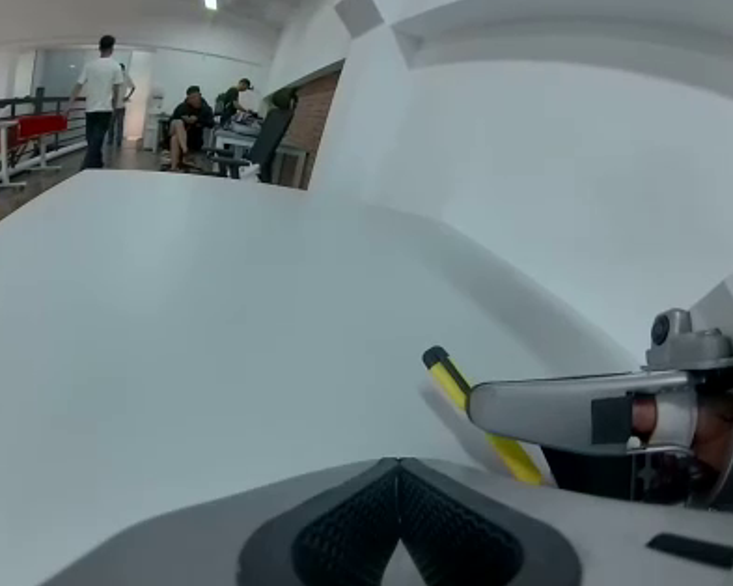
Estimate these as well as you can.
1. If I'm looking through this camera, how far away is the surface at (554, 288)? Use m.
About 0.60 meters from the camera.
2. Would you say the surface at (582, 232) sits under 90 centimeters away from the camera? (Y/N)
Y
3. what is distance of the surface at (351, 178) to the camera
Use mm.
The depth is 1414 millimeters.
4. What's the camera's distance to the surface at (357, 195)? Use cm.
I'd say 143 centimeters.
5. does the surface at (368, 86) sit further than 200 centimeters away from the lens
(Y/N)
N
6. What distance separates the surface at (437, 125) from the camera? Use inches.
Somewhere near 38 inches.
